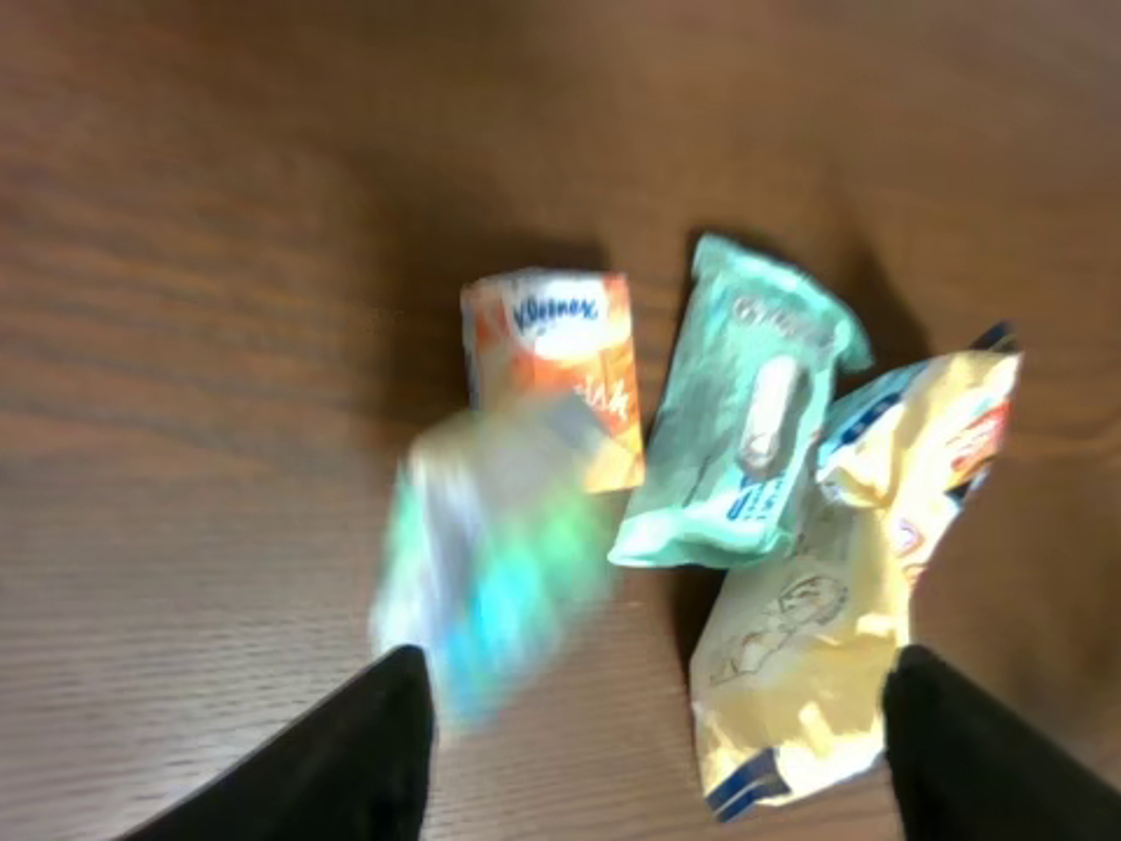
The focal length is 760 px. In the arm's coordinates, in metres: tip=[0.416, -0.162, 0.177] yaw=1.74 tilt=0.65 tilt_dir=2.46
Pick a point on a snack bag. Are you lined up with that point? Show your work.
Snack bag: pixel (545, 316)
Spot straight below the gripper: (381, 499)
Gap right in the image ~ 0.045 m
Gap up in the image ~ 0.060 m
Image right, in the arm's axes = (cos(yaw), sin(yaw)) = (cos(1.74), sin(1.74)) = (-0.168, 0.986)
Image up, in the arm's axes = (-sin(yaw), cos(yaw)) = (-0.986, -0.168)
Move = gap right * image right + gap up * image up = 0.045 * (-0.168, 0.986) + 0.060 * (-0.986, -0.168) = (-0.067, 0.034) m
Goal = tip + move = (0.416, -0.162) + (-0.067, 0.034) = (0.349, -0.128) m
Length of the move = sqrt((-0.067)**2 + 0.034**2) = 0.075 m
Lined up (within 0.02 m)? 0.075 >= 0.02, so no
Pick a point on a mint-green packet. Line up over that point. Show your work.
Mint-green packet: pixel (774, 337)
Spot straight below the gripper: (381, 499)
Gap right in the image ~ 0.128 m
Gap up in the image ~ 0.056 m
Image right, in the arm's axes = (cos(yaw), sin(yaw)) = (cos(1.74), sin(1.74)) = (-0.168, 0.986)
Image up, in the arm's axes = (-sin(yaw), cos(yaw)) = (-0.986, -0.168)
Move = gap right * image right + gap up * image up = 0.128 * (-0.168, 0.986) + 0.056 * (-0.986, -0.168) = (-0.077, 0.117) m
Goal = tip + move = (0.416, -0.162) + (-0.077, 0.117) = (0.339, -0.045) m
Length of the move = sqrt((-0.077)**2 + 0.117**2) = 0.140 m
Lined up before the move (within 0.02 m)? 0.140 >= 0.02, so no
